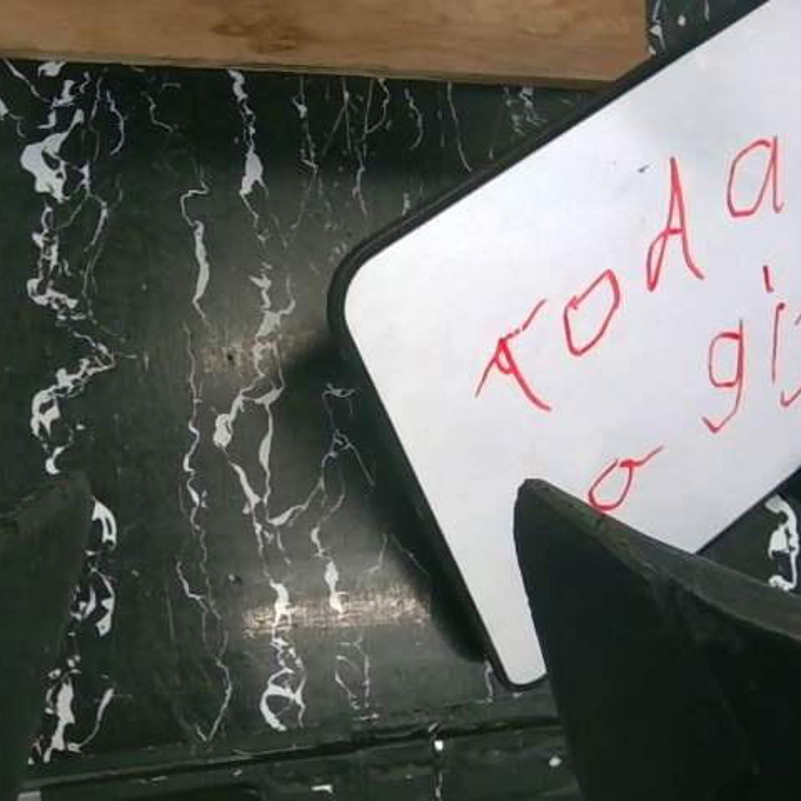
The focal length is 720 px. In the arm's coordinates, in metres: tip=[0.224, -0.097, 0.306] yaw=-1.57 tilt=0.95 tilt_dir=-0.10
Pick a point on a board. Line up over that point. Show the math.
Board: at (569, 42)
Where the gripper would land: (237, 468)
Offset right in the image ≈ 0.215 m
Offset up in the image ≈ 0.280 m
Image right, in the arm's axes = (cos(yaw), sin(yaw)) = (cos(-1.57), sin(-1.57)) = (0.001, -1.000)
Image up, in the arm's axes = (-sin(yaw), cos(yaw)) = (1.000, 0.001)
Move = offset right * image right + offset up * image up = 0.215 * (0.001, -1.000) + 0.280 * (1.000, 0.001) = (0.280, -0.215) m
Goal = tip + move = (0.224, -0.097) + (0.280, -0.215) = (0.504, -0.312) m
Length of the move = sqrt(0.280^2 + (-0.215)^2) = 0.353 m
Lined up already (within 0.02 m)? 0.353 >= 0.02, so no
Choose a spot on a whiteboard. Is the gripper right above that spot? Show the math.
Whiteboard: at (599, 349)
Where the gripper would land: (237, 468)
Offset right in the image ≈ 0.162 m
Offset up in the image ≈ 0.057 m
Image right, in the arm's axes = (cos(yaw), sin(yaw)) = (cos(-1.57), sin(-1.57)) = (0.001, -1.000)
Image up, in the arm's axes = (-sin(yaw), cos(yaw)) = (1.000, 0.001)
Move = offset right * image right + offset up * image up = 0.162 * (0.001, -1.000) + 0.057 * (1.000, 0.001) = (0.057, -0.162) m
Goal = tip + move = (0.224, -0.097) + (0.057, -0.162) = (0.281, -0.259) m
Length of the move = sqrt(0.057^2 + (-0.162)^2) = 0.172 m
Lined up (within 0.02 m)? 0.172 >= 0.02, so no
